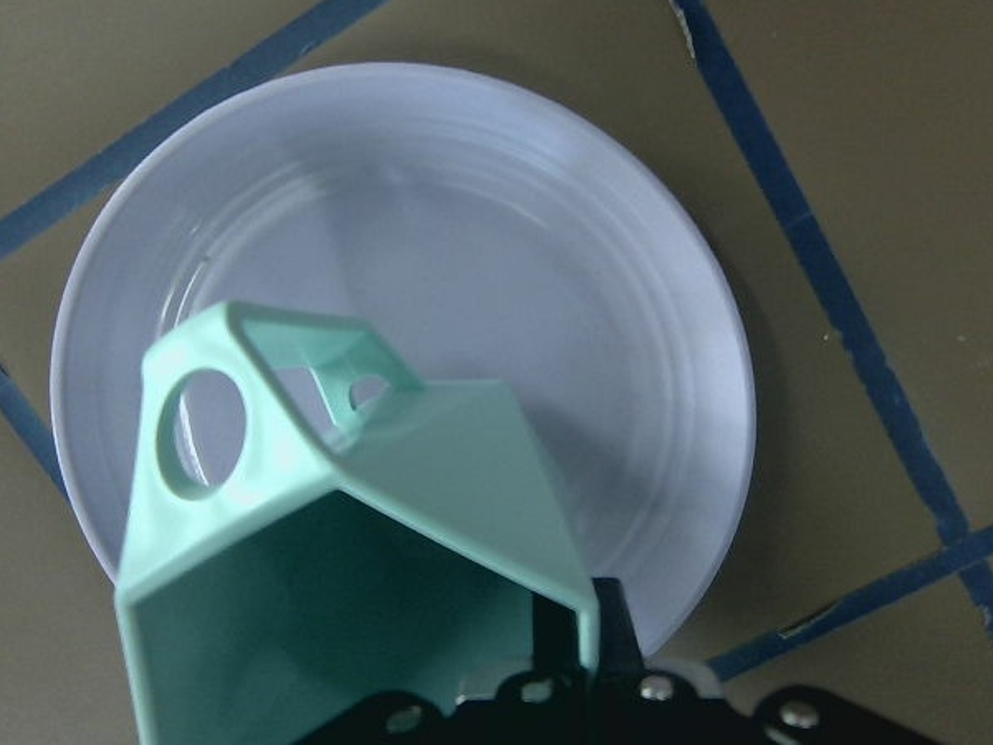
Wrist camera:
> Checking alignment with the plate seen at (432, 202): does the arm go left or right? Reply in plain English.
Relative to the end effector, the plate seen at (432, 202) falls on the left.
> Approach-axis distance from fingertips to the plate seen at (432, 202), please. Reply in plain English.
To be level with the plate seen at (432, 202), the gripper must still advance 2.9 in.
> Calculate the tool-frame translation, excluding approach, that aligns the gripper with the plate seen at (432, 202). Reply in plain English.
In the end effector's frame, pointing the fingers straight at the plate seen at (432, 202) calls for a shift of 1.5 in left and 3.7 in up.
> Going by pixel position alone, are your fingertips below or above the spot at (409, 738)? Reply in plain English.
The fingertips appear above the spot at (409, 738) in the photo.
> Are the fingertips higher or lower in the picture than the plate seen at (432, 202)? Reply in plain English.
In the picture, the fingertips appear lower than the plate seen at (432, 202).
